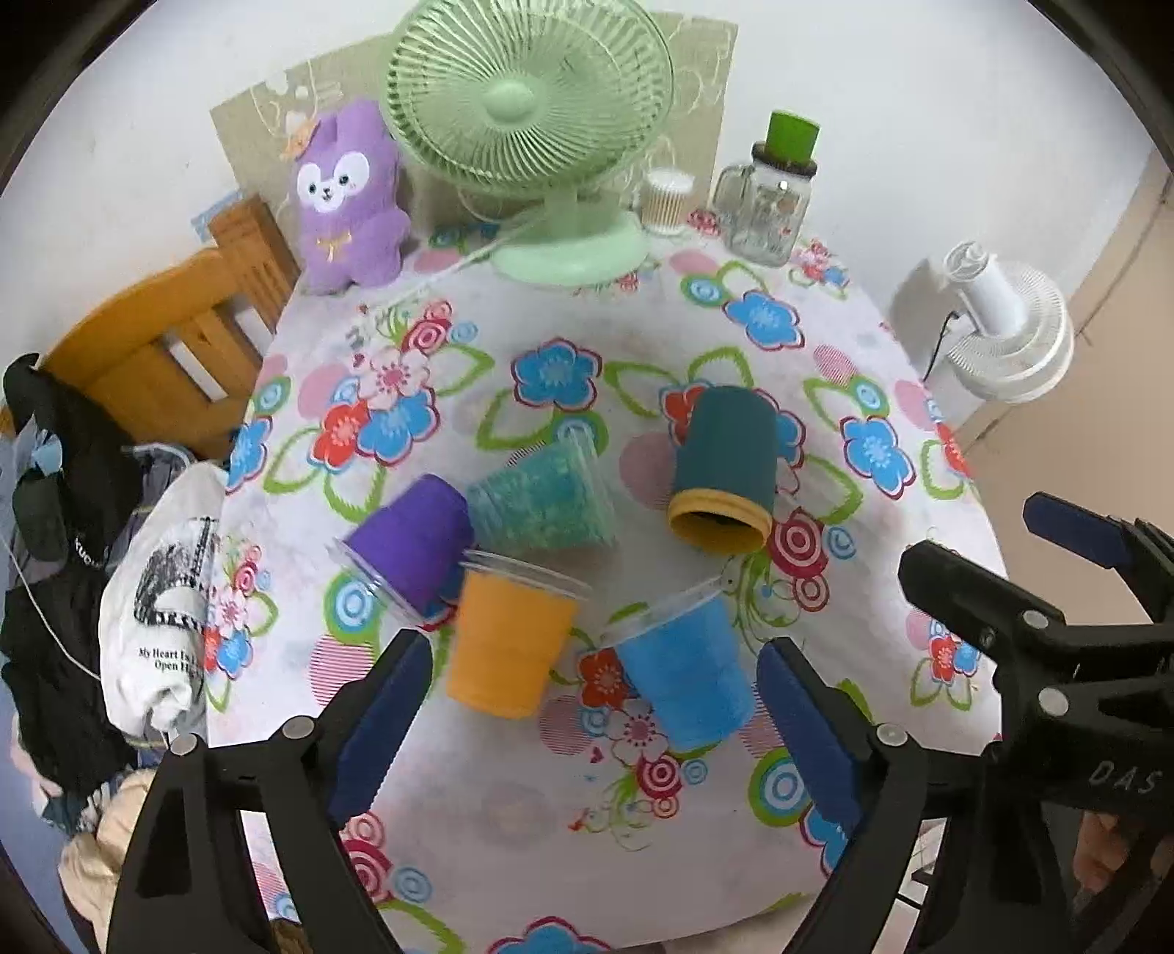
Operator: Measured from the camera's view, what's the offset of the blue cup seen at (x=679, y=650) from the orange cup seen at (x=515, y=614) in left/right, up/down and forward/back? [mm]
Robot: right by 81 millimeters, then down by 17 millimeters, then back by 9 millimeters
Operator: Tell me whether the blue cup seen at (x=679, y=650) is left or right of the purple cup seen at (x=409, y=544) in the image.
Robot: right
Operator: the move from the green glitter cup seen at (x=548, y=501) to the purple cup seen at (x=409, y=544) in camera left/right, up/down, forward/back? [mm]
Robot: left by 79 millimeters, then down by 24 millimeters, then back by 9 millimeters
